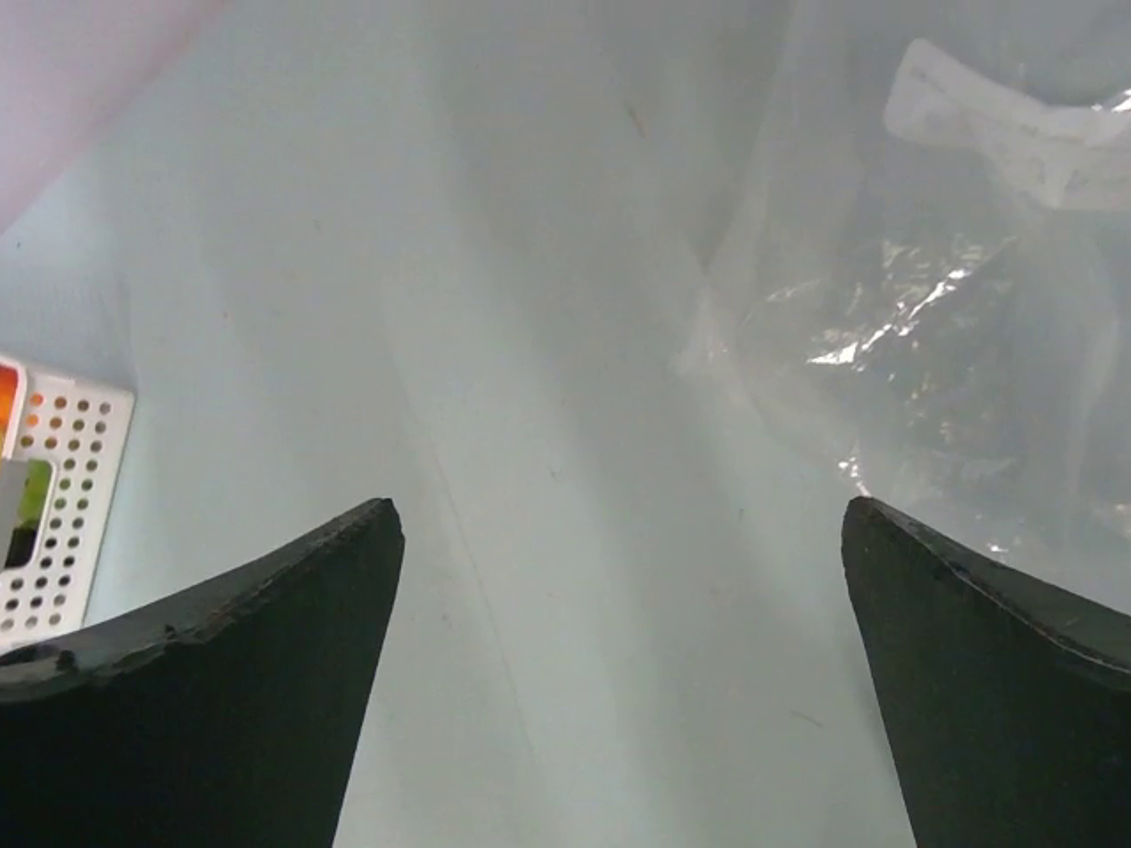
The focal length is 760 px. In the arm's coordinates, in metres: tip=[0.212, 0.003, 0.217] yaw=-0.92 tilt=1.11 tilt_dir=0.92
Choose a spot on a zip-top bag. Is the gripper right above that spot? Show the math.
Zip-top bag: at (1018, 318)
Where the gripper would land: (850, 533)
Error right in the image ≈ 0.071 m
Error up in the image ≈ 0.085 m
Image right, in the arm's axes = (cos(yaw), sin(yaw)) = (cos(-0.92), sin(-0.92)) = (0.606, -0.796)
Image up, in the arm's axes = (-sin(yaw), cos(yaw)) = (0.796, 0.606)
Move = error right × image right + error up × image up = 0.071 × (0.606, -0.796) + 0.085 × (0.796, 0.606) = (0.111, -0.005) m
Target = tip + move = (0.212, 0.003) + (0.111, -0.005) = (0.323, -0.002) m
Distance to move = √(0.111² + (-0.005)²) = 0.111 m
Lined up (within 0.02 m)? 0.111 ≥ 0.02, so no
